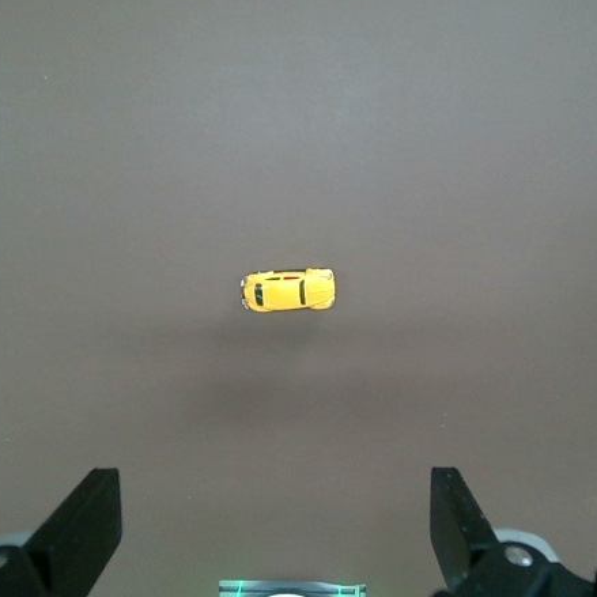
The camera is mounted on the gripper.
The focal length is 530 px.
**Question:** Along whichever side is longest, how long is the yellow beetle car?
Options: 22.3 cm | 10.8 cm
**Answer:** 10.8 cm

